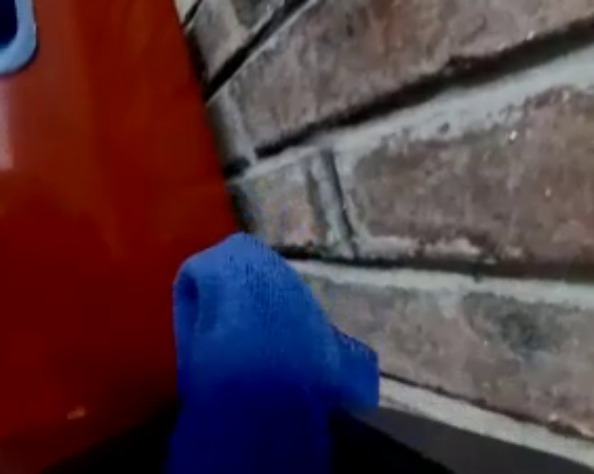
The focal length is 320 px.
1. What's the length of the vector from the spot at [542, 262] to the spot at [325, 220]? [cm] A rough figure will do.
I'd say 9cm.
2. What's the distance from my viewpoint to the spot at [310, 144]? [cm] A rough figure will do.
14cm or so.
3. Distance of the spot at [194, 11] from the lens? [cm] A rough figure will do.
The camera is 18cm from the spot at [194, 11].
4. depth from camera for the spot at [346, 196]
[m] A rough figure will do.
0.14m.
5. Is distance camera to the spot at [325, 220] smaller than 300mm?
yes
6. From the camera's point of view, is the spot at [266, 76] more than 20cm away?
no
